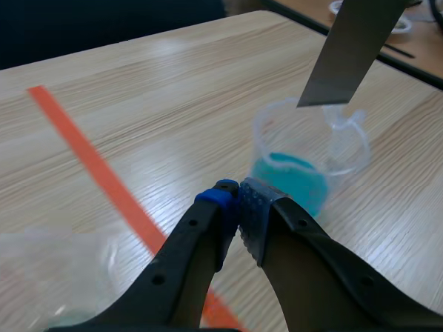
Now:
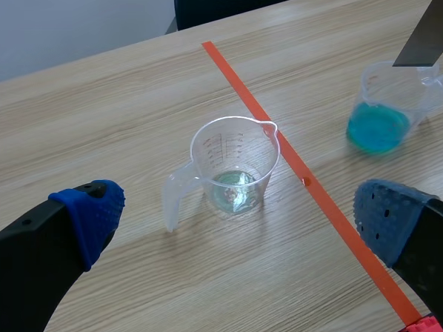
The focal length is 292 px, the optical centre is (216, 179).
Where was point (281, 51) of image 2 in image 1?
[145, 94]
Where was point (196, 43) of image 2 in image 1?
[16, 89]
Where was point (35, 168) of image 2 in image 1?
out of view
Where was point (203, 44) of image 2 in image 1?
[28, 90]
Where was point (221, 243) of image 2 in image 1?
out of view
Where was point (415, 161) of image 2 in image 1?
[343, 232]
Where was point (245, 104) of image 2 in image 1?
[91, 177]
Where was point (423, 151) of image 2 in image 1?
[348, 214]
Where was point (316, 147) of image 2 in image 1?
hidden
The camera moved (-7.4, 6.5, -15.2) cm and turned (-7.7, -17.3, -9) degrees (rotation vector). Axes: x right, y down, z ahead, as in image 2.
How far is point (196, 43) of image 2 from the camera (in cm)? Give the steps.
Same point in image 1: (16, 89)
Lens distortion: small
Without the rotation = (16, 89) rotated by (7.7, 17.3, 9) degrees = (136, 38)
Shift in x = 136 - 196 = -60 px
Pixels from centre = 136 - 216 = -80 px
Depth = (focal length * move right - pixels from centre * move ahead) / shift = (292 * (-7.4) - (-80) * (-15.2)) / (-60) = (-2160.8 - 1216) / (-60) = -3376.8 / (-60) = 56.3 cm
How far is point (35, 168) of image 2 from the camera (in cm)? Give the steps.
Same point in image 1: out of view, so can't triangulate
Estimated depth: about 41.0 cm
